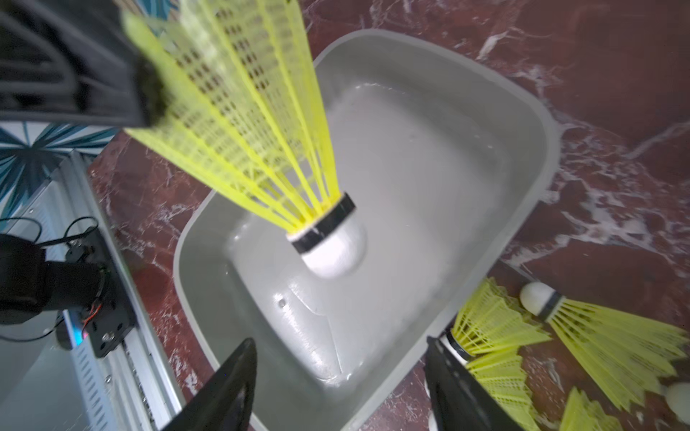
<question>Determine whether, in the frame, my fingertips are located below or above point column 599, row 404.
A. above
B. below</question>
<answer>A</answer>
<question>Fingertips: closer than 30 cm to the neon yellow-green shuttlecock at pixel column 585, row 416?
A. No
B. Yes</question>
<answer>B</answer>
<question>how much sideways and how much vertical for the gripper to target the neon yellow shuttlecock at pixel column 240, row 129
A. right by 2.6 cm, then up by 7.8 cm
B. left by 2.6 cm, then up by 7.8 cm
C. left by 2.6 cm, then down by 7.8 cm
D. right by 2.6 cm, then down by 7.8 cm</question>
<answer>B</answer>
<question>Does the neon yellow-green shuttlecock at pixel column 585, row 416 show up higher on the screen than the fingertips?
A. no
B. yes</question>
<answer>A</answer>
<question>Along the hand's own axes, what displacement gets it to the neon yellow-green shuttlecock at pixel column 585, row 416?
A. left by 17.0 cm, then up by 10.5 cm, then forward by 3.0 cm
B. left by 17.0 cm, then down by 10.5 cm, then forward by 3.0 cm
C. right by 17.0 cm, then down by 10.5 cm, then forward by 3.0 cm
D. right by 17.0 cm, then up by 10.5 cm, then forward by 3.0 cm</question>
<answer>C</answer>
